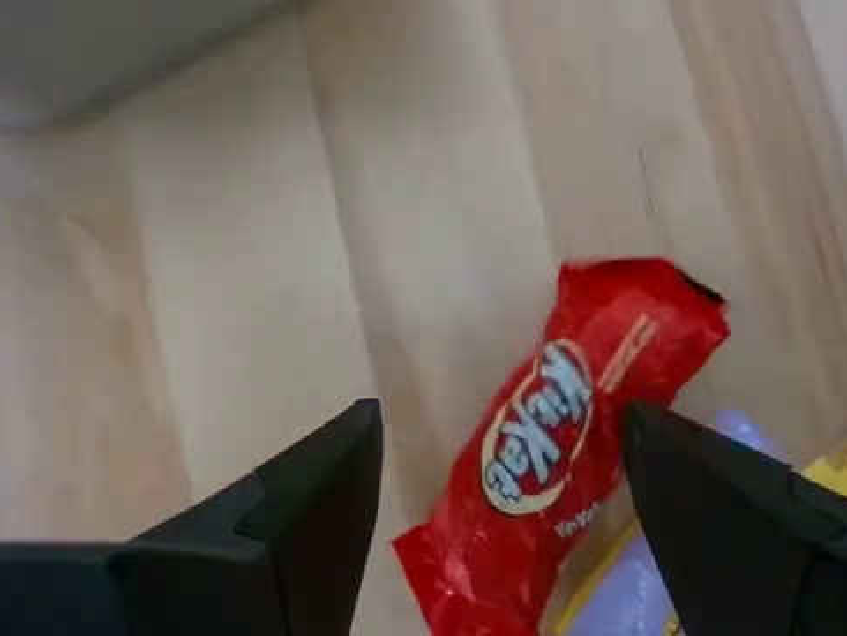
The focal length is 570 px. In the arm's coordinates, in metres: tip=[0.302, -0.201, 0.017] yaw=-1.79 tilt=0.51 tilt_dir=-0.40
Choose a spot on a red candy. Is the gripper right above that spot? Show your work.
Red candy: pixel (563, 440)
Going straight down, the gripper lands at: (502, 422)
Error right in the image ≈ 0.011 m
Error up in the image ≈ -0.004 m
Image right, in the arm's axes = (cos(yaw), sin(yaw)) = (cos(-1.79), sin(-1.79)) = (-0.217, -0.976)
Image up, in the arm's axes = (-sin(yaw), cos(yaw)) = (0.976, -0.217)
Move = error right × image right + error up × image up = 0.011 × (-0.217, -0.976) + (-0.004) × (0.976, -0.217) = (-0.006, -0.010) m
New position = tip + move = (0.302, -0.201) + (-0.006, -0.010) = (0.296, -0.211) m
Distance to move = √((-0.006)² + (-0.010)²) = 0.012 m
Lined up (within 0.02 m)? 0.012 < 0.02, so yes
